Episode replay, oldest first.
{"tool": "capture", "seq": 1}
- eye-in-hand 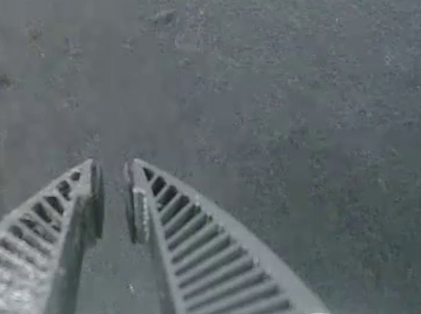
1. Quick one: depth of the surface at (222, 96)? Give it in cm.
Measured from the camera, the surface at (222, 96) is 24.9 cm away.
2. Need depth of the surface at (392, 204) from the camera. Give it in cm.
The surface at (392, 204) lies at roughly 22.3 cm from the camera.
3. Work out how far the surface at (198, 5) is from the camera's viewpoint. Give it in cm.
The distance from the camera to the surface at (198, 5) is 27.6 cm.
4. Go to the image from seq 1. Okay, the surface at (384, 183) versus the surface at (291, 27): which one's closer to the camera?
Comparing the surface at (384, 183) with the surface at (291, 27), the nearer to the camera is the surface at (384, 183).
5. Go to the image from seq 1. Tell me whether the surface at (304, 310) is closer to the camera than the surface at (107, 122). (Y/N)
Y
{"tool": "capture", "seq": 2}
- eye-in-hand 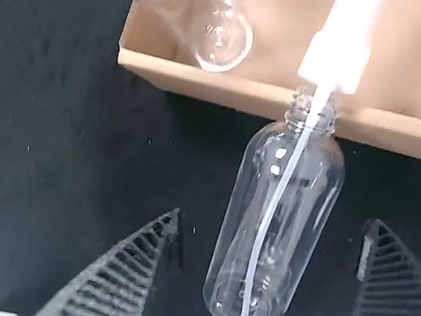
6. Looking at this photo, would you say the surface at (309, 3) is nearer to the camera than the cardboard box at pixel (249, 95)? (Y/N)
N
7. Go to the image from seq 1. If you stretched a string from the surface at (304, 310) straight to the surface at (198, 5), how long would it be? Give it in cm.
As the crow flies, the surface at (304, 310) to the surface at (198, 5) is 21.4 cm.
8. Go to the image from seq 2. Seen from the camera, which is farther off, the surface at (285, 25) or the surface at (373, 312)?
In terms of distance to the camera, between the surface at (285, 25) and the surface at (373, 312) the larger belongs to the surface at (285, 25).
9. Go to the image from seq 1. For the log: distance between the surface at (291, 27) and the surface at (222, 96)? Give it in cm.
From the surface at (291, 27) to the surface at (222, 96) it is 5.3 cm.
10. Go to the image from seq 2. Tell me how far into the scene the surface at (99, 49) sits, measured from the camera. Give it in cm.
The camera sees the surface at (99, 49) at a depth of 26.1 cm.
